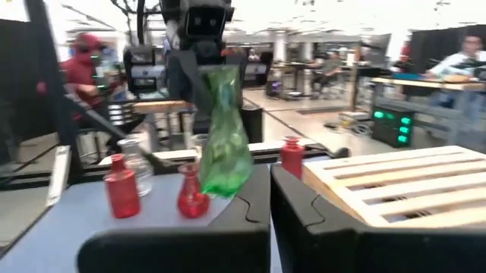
- the red vase located at (193, 201) horizontal side vs hand: Left.
- remaining stroke from fingertips to the red vase located at (193, 201): 32 centimetres.
